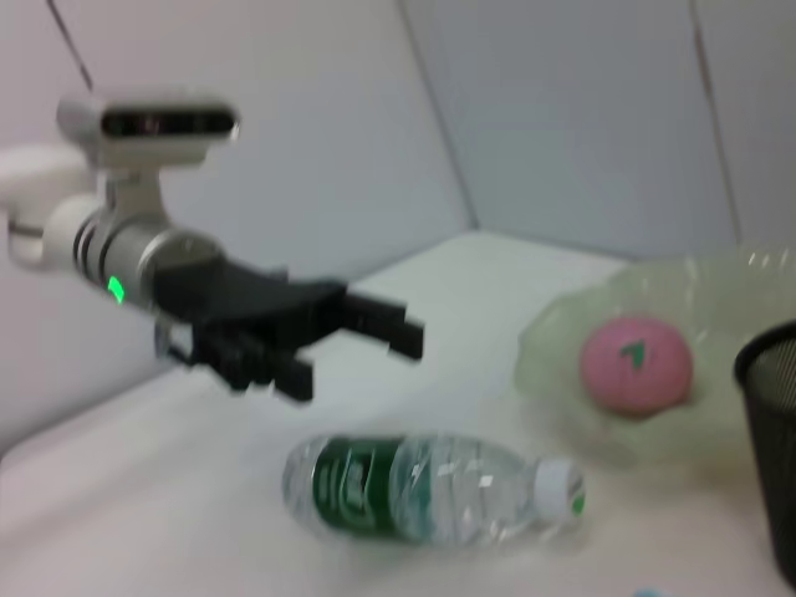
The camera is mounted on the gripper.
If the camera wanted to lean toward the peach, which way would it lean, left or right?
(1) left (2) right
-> (2)
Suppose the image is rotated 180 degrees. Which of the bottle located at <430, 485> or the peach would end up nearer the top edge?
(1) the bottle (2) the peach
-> (1)
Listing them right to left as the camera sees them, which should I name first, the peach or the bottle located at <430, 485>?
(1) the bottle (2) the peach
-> (2)
